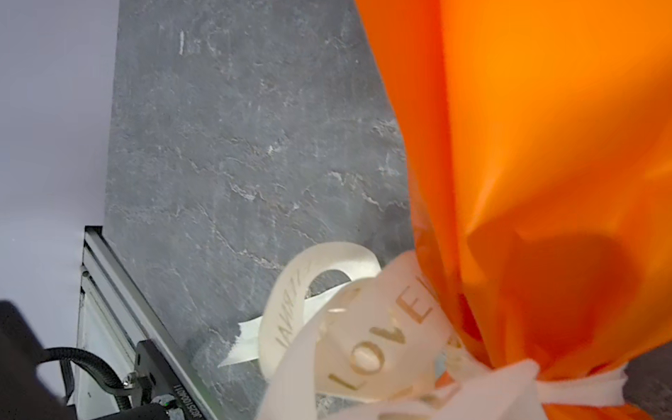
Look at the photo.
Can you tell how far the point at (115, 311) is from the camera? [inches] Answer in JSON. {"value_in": 23.0}
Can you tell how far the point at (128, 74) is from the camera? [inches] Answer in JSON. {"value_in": 21.3}
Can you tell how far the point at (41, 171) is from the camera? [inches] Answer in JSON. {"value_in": 24.1}
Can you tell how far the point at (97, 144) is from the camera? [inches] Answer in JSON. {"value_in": 24.5}
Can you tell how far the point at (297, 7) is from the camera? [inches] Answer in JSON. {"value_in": 11.8}
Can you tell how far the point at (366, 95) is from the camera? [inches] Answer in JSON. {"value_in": 9.8}
